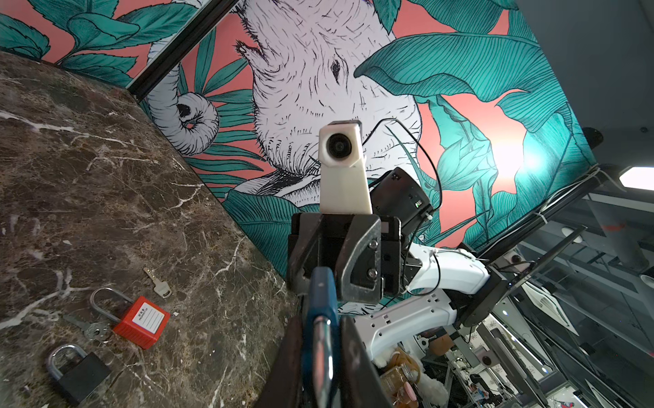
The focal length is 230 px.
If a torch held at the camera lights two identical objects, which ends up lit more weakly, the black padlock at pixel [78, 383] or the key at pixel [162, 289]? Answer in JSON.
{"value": "the key"}
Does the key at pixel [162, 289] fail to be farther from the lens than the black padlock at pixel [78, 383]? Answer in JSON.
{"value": "no"}
